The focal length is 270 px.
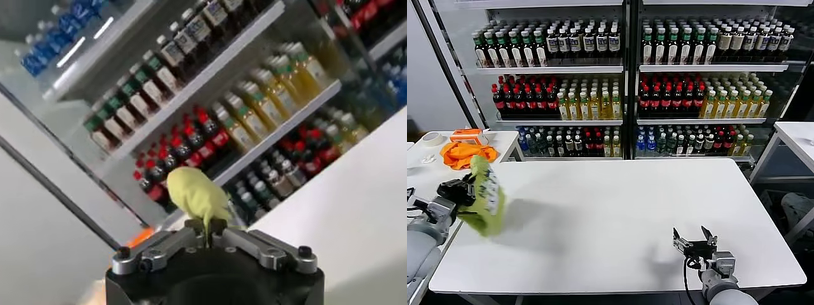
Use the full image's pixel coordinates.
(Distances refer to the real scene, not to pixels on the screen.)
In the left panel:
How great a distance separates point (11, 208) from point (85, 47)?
4.365 ft

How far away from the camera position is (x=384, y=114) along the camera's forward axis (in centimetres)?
99.9

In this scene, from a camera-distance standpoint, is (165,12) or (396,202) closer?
(396,202)

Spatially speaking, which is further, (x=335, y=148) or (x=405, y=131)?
(x=335, y=148)

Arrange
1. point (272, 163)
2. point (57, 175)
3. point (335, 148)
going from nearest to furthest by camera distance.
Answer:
1. point (335, 148)
2. point (272, 163)
3. point (57, 175)

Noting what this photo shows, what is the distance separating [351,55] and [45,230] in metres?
1.967

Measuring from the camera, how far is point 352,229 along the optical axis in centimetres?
44.8

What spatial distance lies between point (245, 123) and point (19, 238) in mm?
1718

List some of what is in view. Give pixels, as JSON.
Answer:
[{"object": "fabric", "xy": [198, 194]}]

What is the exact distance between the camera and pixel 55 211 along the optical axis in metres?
1.751

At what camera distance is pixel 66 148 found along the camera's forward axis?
0.938 m

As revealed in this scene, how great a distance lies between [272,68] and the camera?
1093mm

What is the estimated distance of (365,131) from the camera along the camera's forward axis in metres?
1.089

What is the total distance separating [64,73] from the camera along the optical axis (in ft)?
3.220

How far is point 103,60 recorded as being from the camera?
1.149 meters

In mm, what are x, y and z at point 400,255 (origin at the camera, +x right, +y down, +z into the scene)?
(260, 136, 371)

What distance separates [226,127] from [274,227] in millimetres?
582

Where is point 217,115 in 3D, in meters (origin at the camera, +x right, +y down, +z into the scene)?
(0.054, -0.147, 1.107)
